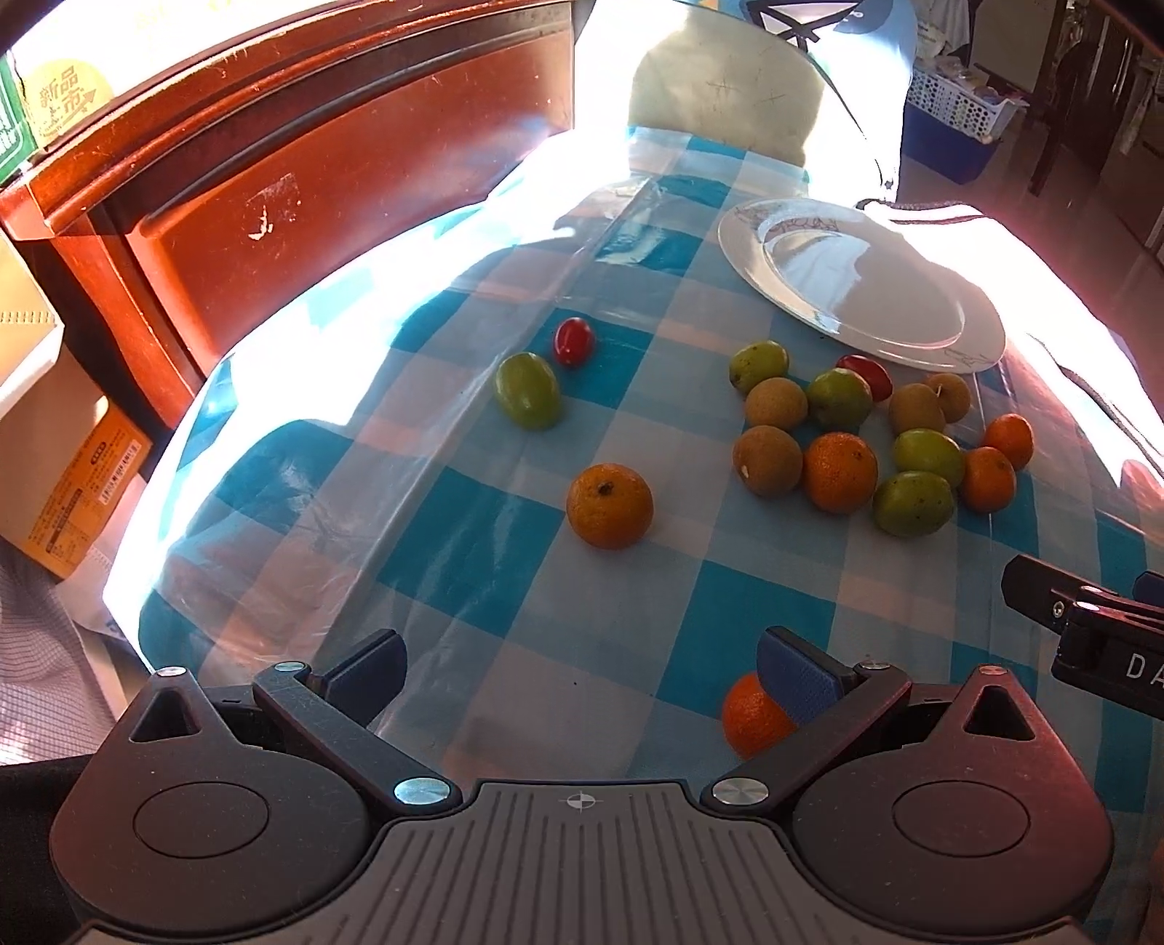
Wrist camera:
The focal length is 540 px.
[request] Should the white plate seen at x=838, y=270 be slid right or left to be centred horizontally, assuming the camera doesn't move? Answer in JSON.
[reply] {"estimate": "left"}
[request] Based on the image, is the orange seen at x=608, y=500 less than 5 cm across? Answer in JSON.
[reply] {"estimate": true}
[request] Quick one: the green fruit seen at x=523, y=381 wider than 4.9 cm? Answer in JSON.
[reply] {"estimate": false}
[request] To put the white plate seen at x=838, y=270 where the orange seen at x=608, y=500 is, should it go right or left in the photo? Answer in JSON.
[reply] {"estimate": "left"}
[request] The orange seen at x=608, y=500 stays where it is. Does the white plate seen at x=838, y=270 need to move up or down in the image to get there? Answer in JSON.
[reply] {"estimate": "down"}
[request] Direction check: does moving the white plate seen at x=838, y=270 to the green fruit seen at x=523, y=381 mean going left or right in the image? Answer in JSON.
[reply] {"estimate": "left"}
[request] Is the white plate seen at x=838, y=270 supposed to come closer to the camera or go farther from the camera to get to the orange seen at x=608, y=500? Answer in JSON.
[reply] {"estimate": "closer"}
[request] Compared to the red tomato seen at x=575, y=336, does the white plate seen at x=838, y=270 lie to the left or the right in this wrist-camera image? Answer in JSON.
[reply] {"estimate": "right"}
